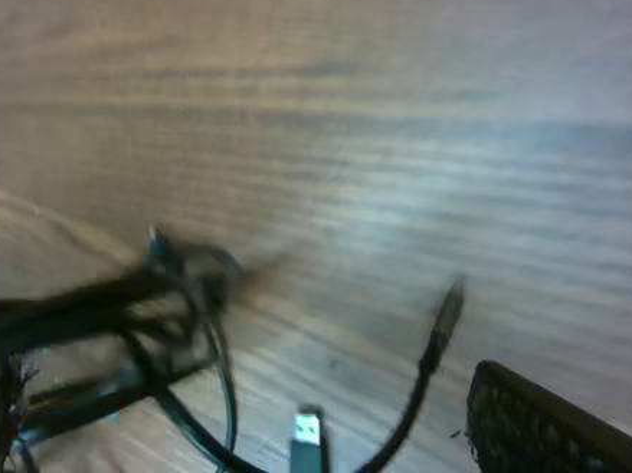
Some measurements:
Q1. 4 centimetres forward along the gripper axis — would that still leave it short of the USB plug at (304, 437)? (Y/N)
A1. Y

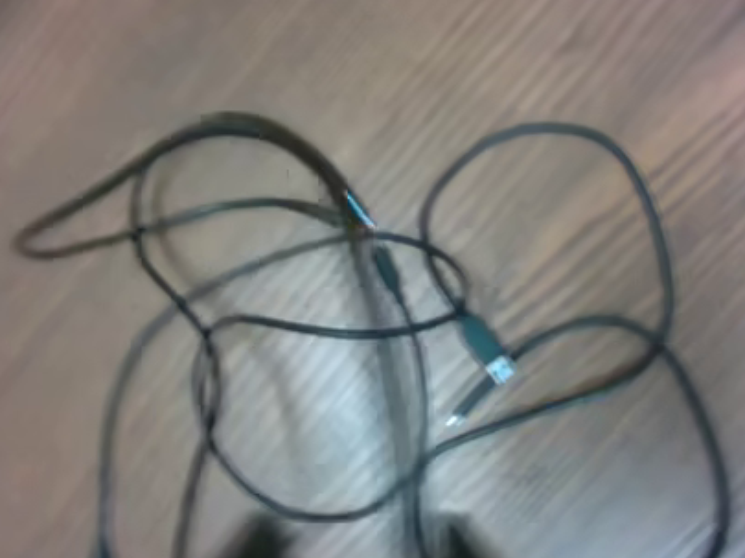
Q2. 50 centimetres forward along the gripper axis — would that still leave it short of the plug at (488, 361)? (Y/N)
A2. N

